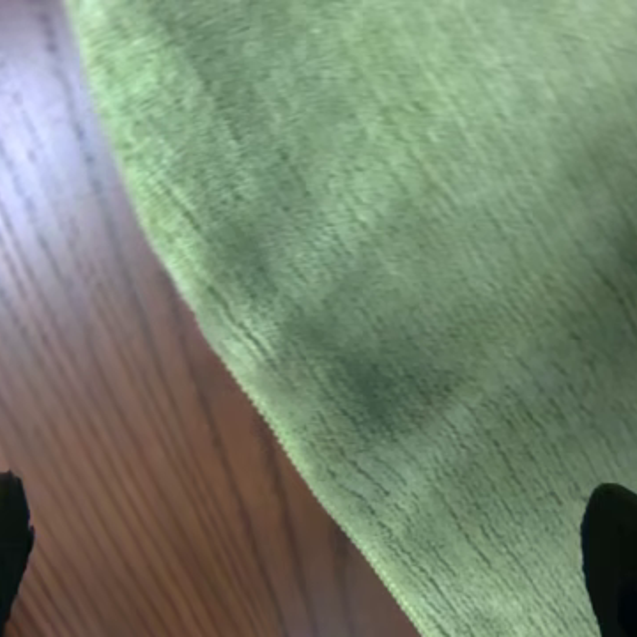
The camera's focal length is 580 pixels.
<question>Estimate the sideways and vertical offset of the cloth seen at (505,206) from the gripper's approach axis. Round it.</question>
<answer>Right by 6 centimetres, then up by 3 centimetres.</answer>
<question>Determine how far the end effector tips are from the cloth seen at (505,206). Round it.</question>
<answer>Roughly 11 centimetres.</answer>
